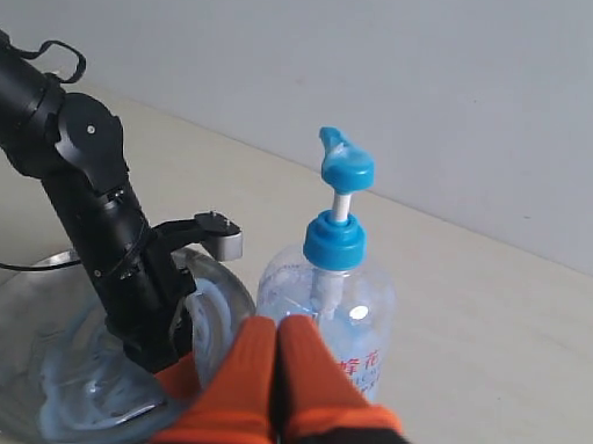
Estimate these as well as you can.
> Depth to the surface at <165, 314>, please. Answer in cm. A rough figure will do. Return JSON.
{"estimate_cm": 44}
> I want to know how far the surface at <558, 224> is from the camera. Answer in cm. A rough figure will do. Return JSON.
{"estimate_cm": 68}
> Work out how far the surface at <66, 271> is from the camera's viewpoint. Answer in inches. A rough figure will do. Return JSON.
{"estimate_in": 23}
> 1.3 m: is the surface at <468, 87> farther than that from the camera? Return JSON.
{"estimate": false}
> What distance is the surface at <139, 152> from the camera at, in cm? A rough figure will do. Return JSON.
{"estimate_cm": 83}
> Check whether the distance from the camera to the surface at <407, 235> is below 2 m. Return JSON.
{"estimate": true}
